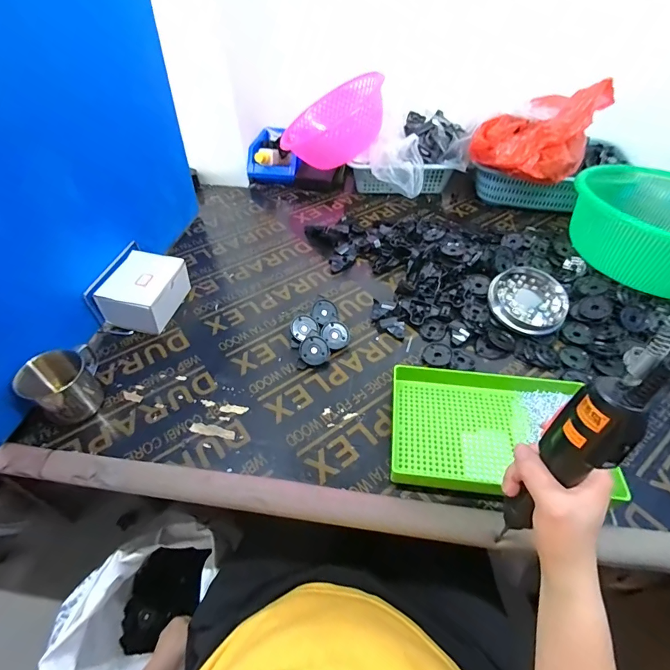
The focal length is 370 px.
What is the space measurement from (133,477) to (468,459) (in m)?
0.386

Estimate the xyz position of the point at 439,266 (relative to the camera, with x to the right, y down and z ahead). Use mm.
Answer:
(191, -124, 677)

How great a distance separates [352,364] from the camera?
547mm

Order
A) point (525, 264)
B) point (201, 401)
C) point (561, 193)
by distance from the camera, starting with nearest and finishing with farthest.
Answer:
1. point (201, 401)
2. point (525, 264)
3. point (561, 193)

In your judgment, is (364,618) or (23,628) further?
(23,628)

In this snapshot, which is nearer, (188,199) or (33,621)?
(188,199)

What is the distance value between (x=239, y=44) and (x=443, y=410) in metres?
0.890

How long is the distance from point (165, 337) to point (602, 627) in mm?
604

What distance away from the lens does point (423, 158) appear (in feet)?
2.705

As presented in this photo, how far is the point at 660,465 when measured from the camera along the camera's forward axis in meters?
0.443

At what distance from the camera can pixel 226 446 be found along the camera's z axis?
46.2 centimetres

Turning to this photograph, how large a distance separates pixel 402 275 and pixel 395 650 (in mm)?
536

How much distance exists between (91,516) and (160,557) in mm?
297

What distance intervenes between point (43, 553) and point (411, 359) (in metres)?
1.152

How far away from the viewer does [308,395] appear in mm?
512

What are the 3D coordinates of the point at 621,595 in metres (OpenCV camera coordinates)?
(0.665, 0.604, 0.863)

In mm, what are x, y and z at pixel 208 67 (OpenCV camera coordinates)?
(-275, -581, 806)

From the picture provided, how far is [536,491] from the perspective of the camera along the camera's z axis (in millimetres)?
289

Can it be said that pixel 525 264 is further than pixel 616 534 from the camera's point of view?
Yes

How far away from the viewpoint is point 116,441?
47.1 centimetres

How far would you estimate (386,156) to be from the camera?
0.780 metres

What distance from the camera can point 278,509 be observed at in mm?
408

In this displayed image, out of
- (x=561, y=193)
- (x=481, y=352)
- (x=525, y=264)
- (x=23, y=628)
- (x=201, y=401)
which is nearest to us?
(x=201, y=401)
